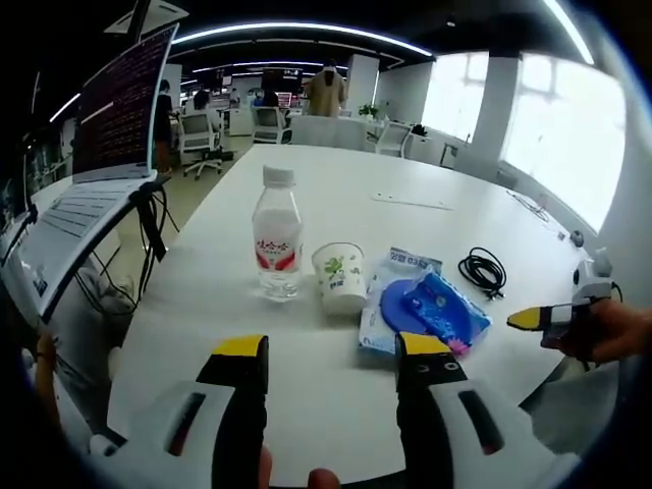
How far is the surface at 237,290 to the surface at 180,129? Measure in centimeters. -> 277.6 cm.
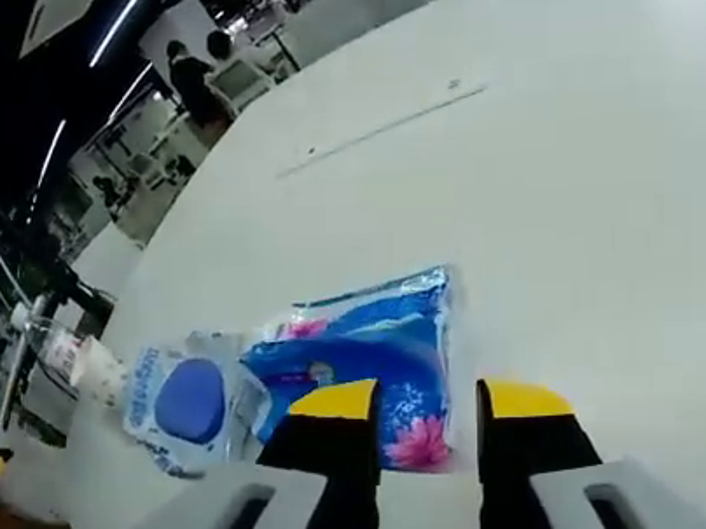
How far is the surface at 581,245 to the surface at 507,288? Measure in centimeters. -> 5.0 cm.
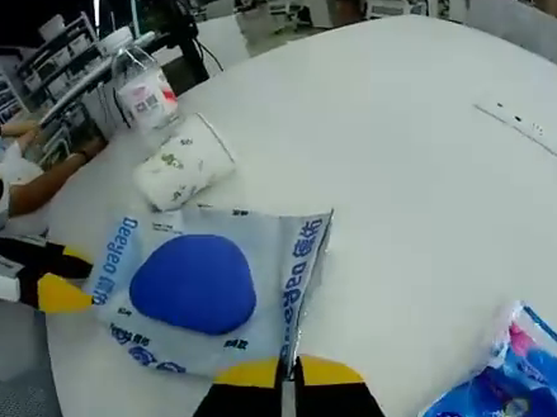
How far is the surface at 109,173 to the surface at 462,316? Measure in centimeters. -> 45.7 cm.
